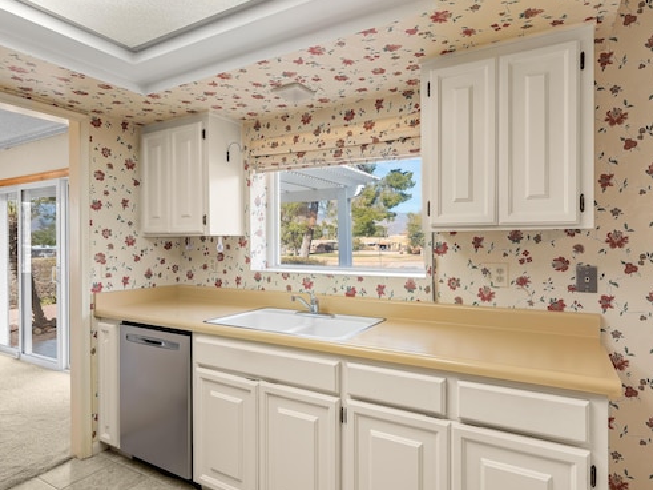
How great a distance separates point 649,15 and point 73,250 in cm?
313

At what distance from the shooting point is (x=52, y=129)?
3.90 metres

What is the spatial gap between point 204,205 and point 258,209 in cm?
41

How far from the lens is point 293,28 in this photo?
1.71 meters

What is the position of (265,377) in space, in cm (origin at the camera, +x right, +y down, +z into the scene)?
(-28, 60, 189)

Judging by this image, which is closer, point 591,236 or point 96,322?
point 591,236

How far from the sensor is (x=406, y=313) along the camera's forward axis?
7.17ft

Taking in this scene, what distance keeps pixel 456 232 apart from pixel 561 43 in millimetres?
897

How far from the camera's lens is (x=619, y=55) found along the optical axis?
66.8 inches

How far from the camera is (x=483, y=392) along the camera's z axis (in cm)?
141

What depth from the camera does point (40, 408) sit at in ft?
10.6

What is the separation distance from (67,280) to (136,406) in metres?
2.21

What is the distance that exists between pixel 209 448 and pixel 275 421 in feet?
1.61

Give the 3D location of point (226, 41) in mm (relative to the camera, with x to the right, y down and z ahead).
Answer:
(-438, -893, 1832)

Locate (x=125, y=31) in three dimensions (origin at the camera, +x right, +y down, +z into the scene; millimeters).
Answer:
(-893, -949, 1856)

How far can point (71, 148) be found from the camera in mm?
2590

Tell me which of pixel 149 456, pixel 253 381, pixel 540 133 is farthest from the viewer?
pixel 149 456

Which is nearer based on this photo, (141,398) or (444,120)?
(444,120)

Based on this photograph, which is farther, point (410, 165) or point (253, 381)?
point (410, 165)

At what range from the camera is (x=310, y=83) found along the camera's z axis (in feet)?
6.90

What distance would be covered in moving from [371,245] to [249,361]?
1005 millimetres

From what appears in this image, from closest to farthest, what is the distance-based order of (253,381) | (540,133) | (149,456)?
(540,133), (253,381), (149,456)

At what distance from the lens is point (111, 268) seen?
107 inches
